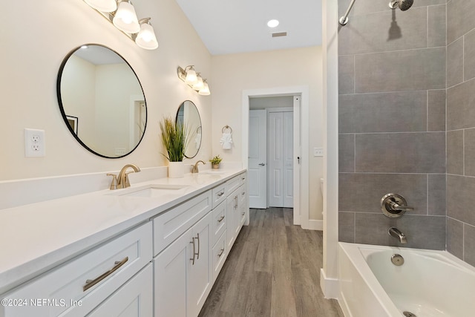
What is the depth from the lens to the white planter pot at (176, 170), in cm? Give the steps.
Edges: (175, 161), (175, 178)
True size across the line of sight ≈ 14.6 cm
Size in pixels = 178 - 161 = 17 px
Focal length ≈ 200 px
Depth = focal length * true size / size in pixels = 200 * 14.6 / 17 = 171.8 cm
